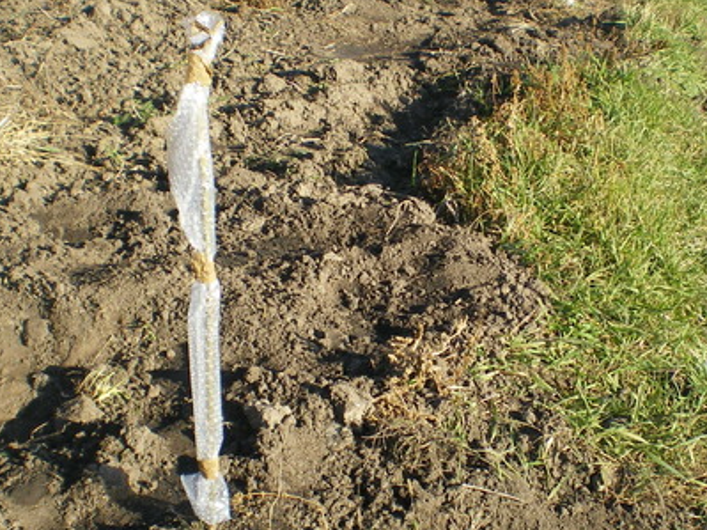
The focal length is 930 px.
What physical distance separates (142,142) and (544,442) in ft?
10.6

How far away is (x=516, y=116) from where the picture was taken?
538 cm

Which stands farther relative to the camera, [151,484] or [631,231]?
[631,231]

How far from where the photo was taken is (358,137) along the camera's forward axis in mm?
5852

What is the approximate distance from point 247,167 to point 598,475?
9.36 feet

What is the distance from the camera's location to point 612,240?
4.72 m

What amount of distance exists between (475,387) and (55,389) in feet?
5.68

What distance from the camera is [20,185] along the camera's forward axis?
5.22 m

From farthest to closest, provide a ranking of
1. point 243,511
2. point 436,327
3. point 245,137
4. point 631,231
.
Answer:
point 245,137, point 631,231, point 436,327, point 243,511

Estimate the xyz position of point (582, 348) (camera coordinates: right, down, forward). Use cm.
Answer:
(102, 37, 411)

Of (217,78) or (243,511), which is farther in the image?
(217,78)

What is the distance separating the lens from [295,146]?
5.64 meters

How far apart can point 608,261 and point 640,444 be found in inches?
50.1

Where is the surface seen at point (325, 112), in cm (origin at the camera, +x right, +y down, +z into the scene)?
(-18, -98, 595)

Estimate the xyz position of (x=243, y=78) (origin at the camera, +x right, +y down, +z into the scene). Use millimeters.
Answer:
(-767, -1306, 6495)

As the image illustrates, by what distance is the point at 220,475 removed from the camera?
317 cm

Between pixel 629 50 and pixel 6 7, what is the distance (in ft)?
16.2

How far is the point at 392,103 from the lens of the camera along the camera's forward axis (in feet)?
20.7

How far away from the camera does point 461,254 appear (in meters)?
4.48

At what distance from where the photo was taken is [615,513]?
3.38 m

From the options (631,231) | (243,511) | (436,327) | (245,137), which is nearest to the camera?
(243,511)

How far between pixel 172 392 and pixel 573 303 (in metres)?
1.87

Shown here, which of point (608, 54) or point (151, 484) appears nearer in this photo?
point (151, 484)
